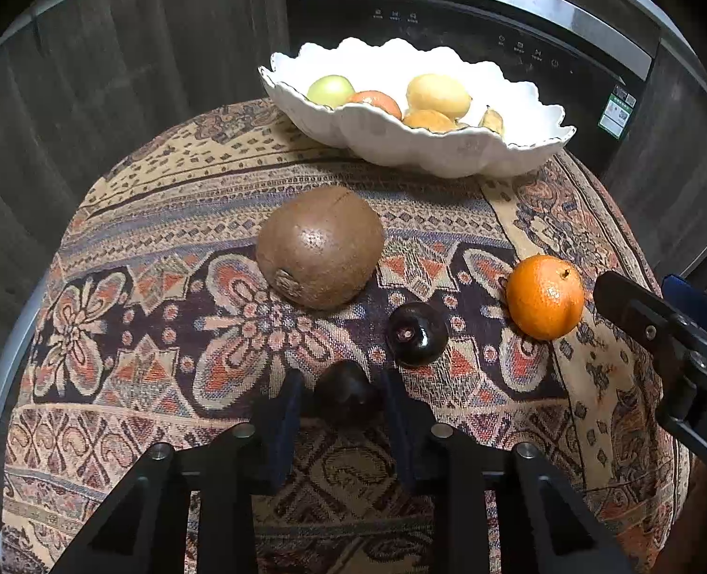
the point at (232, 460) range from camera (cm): 6
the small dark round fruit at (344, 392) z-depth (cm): 10
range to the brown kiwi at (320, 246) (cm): 11
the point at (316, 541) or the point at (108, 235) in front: point at (316, 541)
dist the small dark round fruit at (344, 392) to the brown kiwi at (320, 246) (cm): 6
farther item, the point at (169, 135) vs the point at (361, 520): point at (169, 135)
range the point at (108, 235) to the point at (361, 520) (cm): 26
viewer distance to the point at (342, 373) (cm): 11
